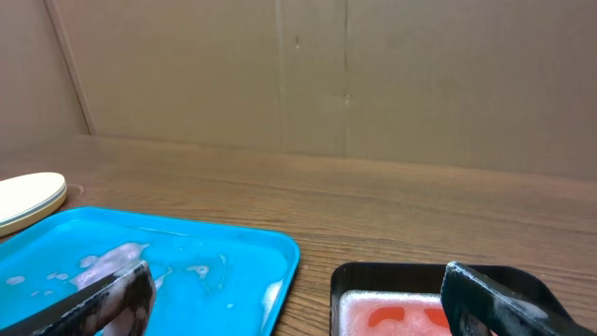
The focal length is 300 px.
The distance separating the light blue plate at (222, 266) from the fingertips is thirty centimetres.
